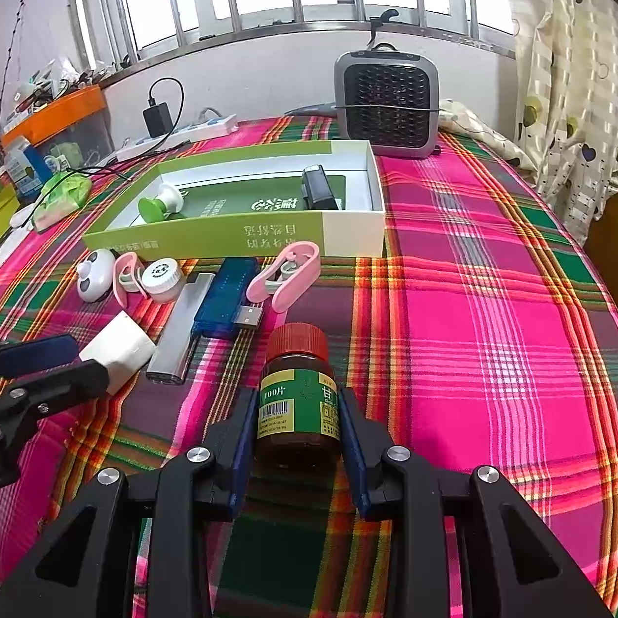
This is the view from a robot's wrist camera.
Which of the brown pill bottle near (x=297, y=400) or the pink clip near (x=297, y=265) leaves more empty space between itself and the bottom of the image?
the pink clip
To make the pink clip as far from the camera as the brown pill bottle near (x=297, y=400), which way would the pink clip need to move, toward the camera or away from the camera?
toward the camera
